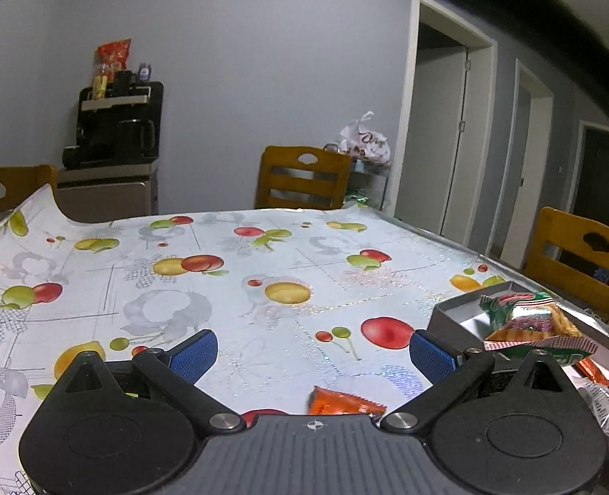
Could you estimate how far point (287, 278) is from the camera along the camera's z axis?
394 mm

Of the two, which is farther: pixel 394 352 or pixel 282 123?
pixel 282 123

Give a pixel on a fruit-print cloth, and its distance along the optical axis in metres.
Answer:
(228, 266), 0.412 metres

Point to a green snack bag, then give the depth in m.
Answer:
[534,327], 0.199 m

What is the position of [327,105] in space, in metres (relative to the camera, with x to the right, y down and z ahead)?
(0.114, -0.753, 1.457)

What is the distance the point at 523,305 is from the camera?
0.711 feet

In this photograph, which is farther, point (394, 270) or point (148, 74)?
point (148, 74)

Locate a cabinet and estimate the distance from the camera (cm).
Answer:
[115, 130], 101.0 cm

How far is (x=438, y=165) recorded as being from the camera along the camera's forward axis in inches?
95.18

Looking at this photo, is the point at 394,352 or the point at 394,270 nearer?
the point at 394,352

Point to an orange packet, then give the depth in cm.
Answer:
(343, 401), 18.2 cm

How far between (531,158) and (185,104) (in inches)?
135.21

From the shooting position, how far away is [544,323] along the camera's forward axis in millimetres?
196

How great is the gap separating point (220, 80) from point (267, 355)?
137.0 centimetres

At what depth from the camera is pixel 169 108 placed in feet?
3.892

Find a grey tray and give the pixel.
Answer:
(453, 313)

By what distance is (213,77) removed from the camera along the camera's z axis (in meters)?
1.206

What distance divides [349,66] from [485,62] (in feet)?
4.607

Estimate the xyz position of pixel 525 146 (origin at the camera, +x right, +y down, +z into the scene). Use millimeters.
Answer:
(2516, -1197, 2596)

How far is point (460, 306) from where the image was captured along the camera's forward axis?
0.980 ft

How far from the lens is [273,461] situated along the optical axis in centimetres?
4.4

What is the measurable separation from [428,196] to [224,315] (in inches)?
103.52
